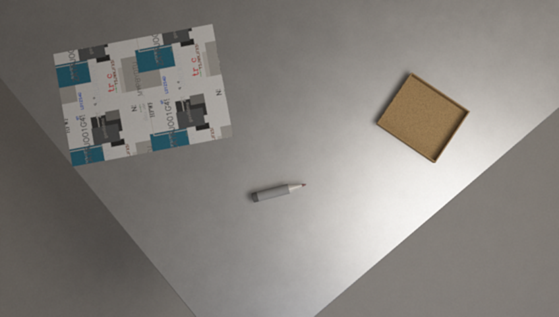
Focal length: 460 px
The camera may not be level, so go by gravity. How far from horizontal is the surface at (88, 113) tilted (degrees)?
~0°

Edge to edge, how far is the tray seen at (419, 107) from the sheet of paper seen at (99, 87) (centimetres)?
~26 cm

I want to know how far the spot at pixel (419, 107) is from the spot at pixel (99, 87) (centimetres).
~58 cm

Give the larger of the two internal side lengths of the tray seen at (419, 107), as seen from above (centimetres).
~12 cm

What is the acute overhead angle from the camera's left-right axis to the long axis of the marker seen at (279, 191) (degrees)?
~14°

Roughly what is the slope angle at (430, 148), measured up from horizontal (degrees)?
~0°

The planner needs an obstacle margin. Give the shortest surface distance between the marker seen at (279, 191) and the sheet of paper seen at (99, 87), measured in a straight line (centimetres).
~11 cm

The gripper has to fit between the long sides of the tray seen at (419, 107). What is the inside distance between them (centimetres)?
~11 cm

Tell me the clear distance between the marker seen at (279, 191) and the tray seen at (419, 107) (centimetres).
~17 cm

